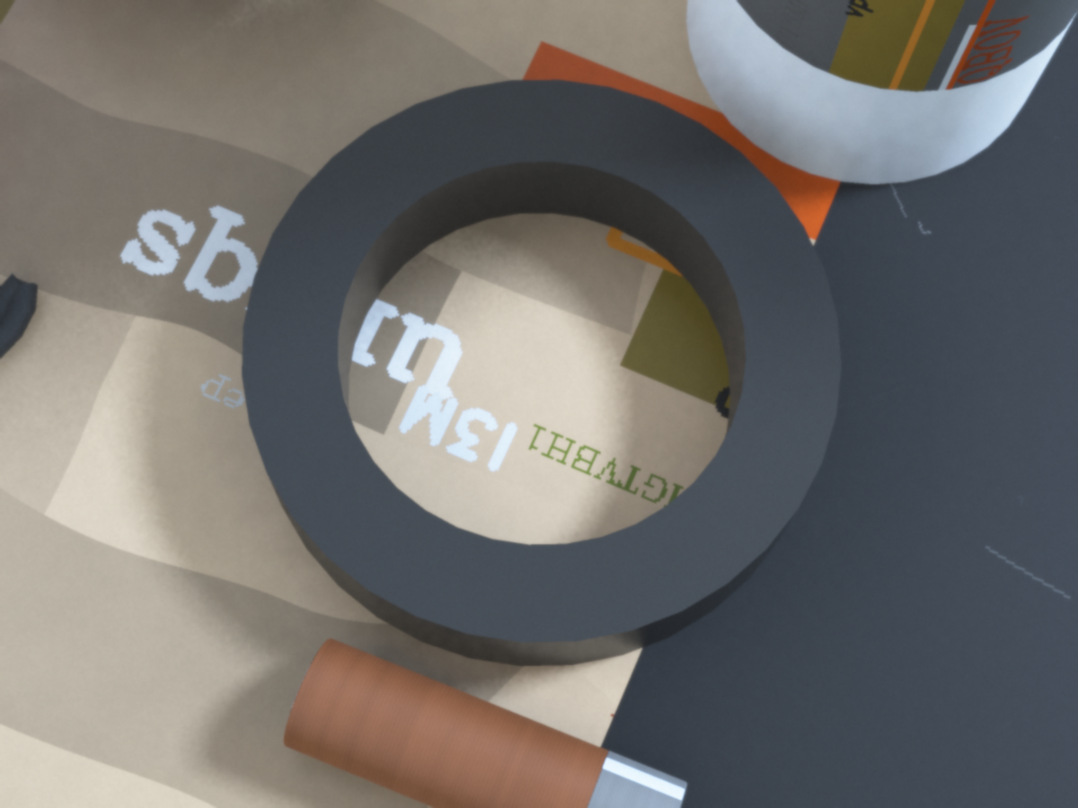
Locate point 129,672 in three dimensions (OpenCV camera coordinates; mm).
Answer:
(-77, 51, 336)

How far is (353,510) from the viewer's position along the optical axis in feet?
1.06

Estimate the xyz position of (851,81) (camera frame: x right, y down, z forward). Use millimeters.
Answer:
(58, -60, 333)

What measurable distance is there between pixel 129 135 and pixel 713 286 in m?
0.12

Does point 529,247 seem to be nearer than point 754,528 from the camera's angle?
No

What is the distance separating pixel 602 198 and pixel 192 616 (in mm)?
114

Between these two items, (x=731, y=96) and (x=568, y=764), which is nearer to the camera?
(x=568, y=764)

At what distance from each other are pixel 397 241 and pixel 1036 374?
0.13 m

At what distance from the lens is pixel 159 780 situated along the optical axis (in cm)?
33.0

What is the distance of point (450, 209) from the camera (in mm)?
355

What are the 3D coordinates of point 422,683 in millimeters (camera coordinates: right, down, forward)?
(-21, 50, 320)

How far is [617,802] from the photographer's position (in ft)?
1.02

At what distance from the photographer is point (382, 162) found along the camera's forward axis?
0.34 meters

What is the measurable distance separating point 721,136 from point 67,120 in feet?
0.45

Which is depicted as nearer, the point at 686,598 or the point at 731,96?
the point at 686,598

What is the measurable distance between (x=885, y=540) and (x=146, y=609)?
0.468ft

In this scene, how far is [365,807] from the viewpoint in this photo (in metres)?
0.33

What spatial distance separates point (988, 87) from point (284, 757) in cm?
18.2

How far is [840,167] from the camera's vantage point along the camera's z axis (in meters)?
0.37

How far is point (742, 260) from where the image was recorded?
0.34 meters

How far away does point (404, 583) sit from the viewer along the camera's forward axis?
1.043ft
